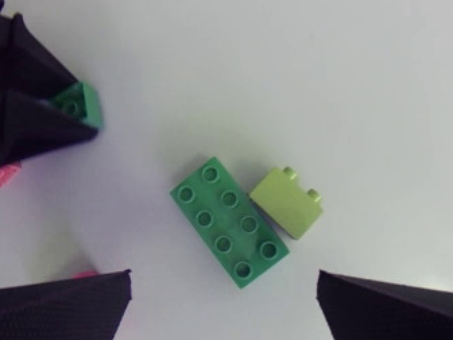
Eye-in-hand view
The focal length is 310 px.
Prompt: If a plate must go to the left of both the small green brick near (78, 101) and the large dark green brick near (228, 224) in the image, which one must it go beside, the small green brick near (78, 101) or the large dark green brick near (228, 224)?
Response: The small green brick.

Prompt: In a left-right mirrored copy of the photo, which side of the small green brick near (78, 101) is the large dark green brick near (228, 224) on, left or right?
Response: Left.

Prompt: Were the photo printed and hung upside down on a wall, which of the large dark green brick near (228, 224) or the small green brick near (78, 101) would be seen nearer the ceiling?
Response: The large dark green brick.

